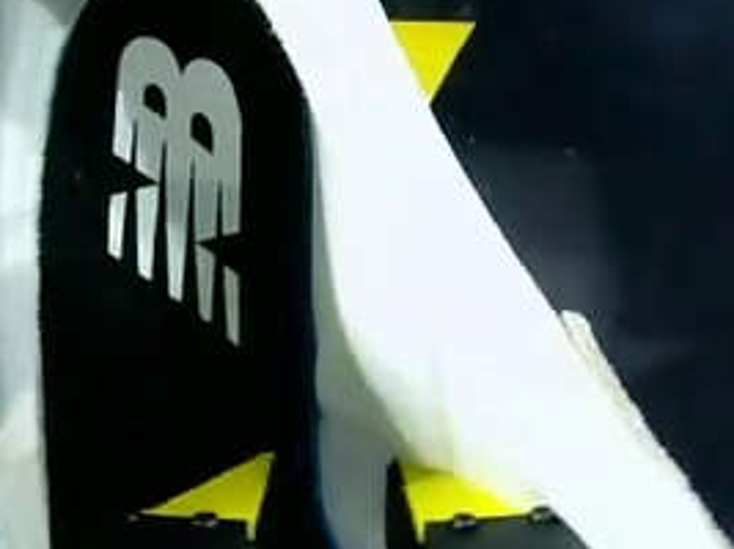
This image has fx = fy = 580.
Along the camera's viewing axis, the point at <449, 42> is 9.2 cm out.
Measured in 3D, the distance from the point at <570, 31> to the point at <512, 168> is 4.7 cm.
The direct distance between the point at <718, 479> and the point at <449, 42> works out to 17.0 cm.
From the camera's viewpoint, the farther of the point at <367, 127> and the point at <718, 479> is the point at <718, 479>.
